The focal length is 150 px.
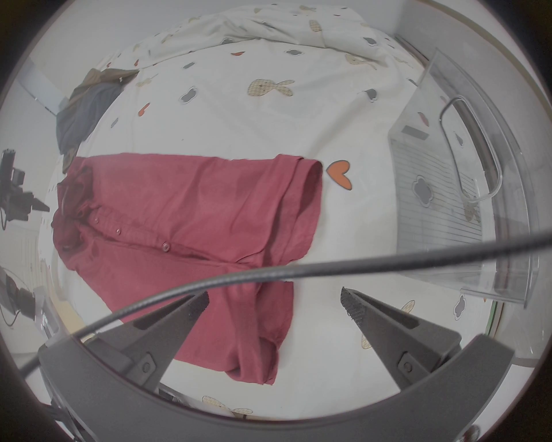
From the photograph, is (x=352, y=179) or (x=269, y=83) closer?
(x=352, y=179)

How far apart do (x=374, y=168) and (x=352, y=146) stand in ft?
0.134

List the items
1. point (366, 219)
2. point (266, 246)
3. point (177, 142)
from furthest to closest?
point (177, 142)
point (366, 219)
point (266, 246)

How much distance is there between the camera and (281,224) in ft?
0.403

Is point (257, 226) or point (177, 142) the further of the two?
point (177, 142)

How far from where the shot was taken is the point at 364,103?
0.604 feet

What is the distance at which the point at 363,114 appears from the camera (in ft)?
0.594

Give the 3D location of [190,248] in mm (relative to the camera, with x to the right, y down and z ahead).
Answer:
(-90, 28, 144)

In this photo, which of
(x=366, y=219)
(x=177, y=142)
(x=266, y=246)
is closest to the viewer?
(x=266, y=246)

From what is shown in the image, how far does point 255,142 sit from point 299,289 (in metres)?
0.185

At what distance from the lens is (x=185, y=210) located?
15.5 cm

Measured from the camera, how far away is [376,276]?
14.5 cm

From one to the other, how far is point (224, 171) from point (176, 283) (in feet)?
0.424

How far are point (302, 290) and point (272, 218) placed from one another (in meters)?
0.084

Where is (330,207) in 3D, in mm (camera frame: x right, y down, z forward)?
(61, -16, 161)

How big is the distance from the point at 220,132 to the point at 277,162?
0.405ft

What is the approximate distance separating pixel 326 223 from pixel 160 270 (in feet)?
0.628

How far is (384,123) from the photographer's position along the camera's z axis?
0.179m

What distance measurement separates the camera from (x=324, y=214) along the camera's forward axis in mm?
160

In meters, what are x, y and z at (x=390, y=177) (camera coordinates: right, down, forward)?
(0.153, -0.059, 0.164)

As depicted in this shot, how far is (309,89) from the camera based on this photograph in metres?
0.196

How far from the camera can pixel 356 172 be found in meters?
0.167

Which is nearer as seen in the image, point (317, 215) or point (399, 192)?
point (317, 215)
